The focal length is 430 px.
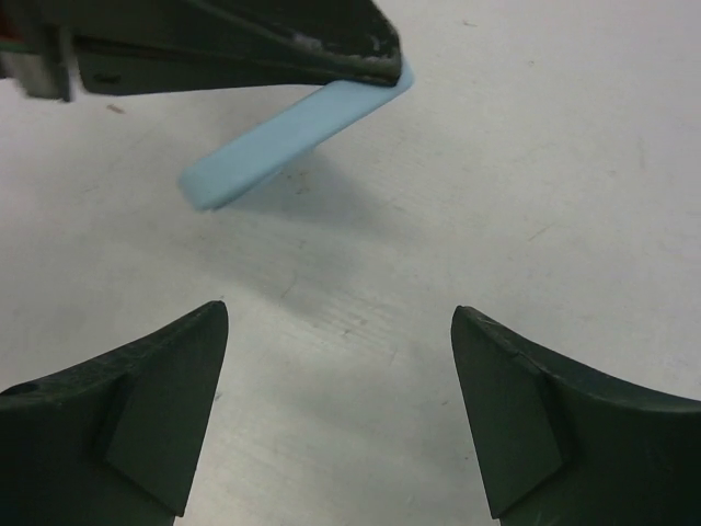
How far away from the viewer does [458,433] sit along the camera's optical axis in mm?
222

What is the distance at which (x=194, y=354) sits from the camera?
0.12 metres

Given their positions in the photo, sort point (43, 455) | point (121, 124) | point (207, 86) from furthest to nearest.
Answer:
point (121, 124), point (207, 86), point (43, 455)

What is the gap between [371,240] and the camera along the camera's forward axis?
0.804 feet

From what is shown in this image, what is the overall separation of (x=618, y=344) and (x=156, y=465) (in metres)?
0.23

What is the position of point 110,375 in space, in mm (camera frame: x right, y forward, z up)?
(-46, 83, -22)

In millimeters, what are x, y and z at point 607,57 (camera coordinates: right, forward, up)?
(165, 271, 130)

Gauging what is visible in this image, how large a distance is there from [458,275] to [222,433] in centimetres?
15.1

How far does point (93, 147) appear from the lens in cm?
25.9

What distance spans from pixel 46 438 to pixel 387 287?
19.0cm

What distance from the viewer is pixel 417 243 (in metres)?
0.24

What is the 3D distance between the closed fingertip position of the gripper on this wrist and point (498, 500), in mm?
72

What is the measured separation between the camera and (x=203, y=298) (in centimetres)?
23.8

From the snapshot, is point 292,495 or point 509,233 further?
point 509,233

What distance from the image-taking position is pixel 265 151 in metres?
0.11

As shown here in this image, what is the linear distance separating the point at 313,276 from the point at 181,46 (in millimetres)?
159

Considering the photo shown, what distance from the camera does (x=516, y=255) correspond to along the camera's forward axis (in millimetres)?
243

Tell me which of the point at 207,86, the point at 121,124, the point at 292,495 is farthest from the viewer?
the point at 121,124

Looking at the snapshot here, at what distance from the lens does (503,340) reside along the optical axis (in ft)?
0.36

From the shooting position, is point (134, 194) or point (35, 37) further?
point (134, 194)

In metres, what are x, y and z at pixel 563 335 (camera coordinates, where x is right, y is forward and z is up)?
(0.117, 0.233, -0.040)

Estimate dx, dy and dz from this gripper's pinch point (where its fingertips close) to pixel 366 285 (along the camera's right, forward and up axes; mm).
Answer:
(13, 90, 5)

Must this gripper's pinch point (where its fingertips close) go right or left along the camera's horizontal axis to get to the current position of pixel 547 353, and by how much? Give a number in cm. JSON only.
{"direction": "right", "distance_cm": 5.0}

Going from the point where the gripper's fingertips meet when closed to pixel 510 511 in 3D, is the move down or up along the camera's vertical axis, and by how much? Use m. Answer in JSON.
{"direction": "down", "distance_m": 0.040}

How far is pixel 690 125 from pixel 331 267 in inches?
9.29

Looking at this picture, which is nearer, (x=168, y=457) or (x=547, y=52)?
(x=168, y=457)

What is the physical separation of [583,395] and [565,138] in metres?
0.23
